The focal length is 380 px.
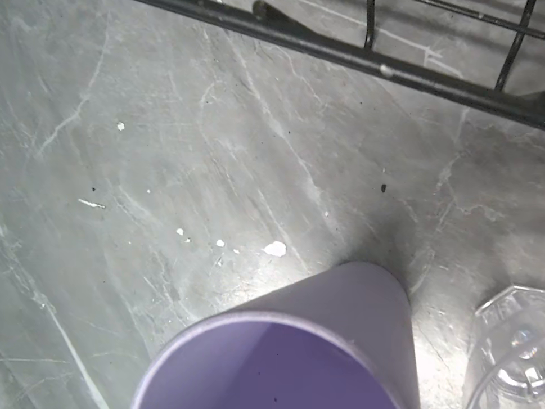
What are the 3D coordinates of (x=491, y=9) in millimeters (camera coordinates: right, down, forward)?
(113, -97, 180)

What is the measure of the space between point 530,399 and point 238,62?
0.830 ft

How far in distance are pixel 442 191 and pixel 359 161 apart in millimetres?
51

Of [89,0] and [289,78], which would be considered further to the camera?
[89,0]

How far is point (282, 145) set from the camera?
23.5 centimetres

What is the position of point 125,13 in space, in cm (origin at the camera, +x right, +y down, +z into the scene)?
(-8.0, -10.5, 27.0)

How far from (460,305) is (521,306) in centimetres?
3.5

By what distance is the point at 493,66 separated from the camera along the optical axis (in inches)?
7.16

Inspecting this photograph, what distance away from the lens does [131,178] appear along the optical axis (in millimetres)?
278

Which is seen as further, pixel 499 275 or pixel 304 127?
pixel 304 127

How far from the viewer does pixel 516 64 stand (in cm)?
17.7

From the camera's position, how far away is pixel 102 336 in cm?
29.7

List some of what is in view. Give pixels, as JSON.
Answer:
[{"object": "lilac tumbler", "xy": [258, 392]}]

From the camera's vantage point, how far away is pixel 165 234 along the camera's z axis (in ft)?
0.891

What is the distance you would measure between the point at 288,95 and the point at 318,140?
30mm

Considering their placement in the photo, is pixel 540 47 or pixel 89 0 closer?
pixel 540 47

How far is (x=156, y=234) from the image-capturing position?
27.4 centimetres

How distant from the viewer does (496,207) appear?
0.607 feet
